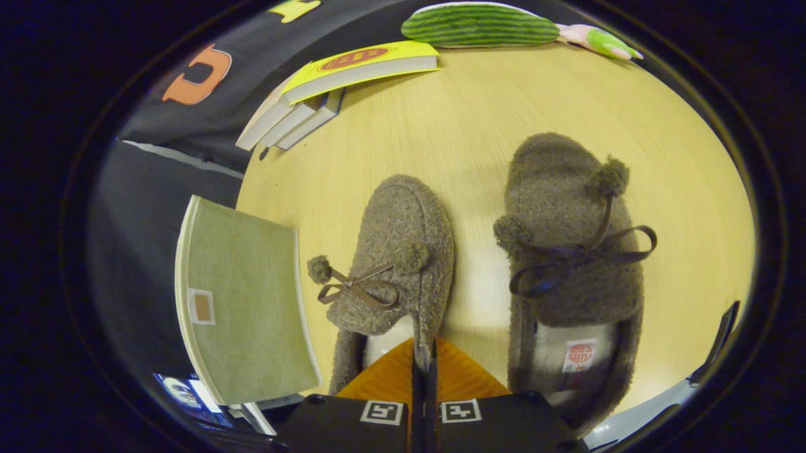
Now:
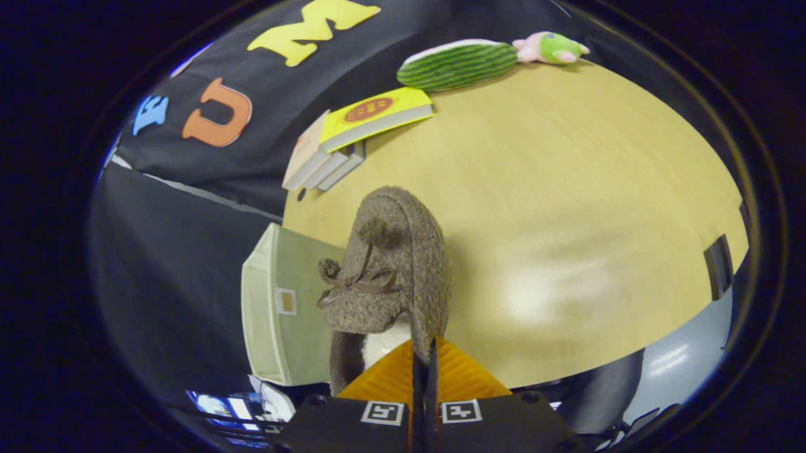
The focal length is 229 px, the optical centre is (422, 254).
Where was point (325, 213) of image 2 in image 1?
[282, 177]
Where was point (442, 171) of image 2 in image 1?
[433, 135]
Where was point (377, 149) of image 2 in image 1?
[355, 102]
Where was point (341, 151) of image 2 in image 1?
[309, 102]
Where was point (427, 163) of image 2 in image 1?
[414, 123]
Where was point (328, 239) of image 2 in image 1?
[276, 212]
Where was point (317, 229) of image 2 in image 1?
[269, 195]
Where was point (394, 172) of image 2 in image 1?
[373, 133]
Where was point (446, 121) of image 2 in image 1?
[455, 79]
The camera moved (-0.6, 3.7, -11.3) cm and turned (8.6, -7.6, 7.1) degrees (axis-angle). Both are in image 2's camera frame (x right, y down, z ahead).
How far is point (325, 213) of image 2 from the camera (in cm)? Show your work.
Match in image 1: (282, 177)
Lens distortion: too large to triangulate
Depth by eye ≈ 56.3 cm
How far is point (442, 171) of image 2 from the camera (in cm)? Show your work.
Match in image 1: (433, 135)
Lens distortion: too large to triangulate
Depth by eye ≈ 37.2 cm
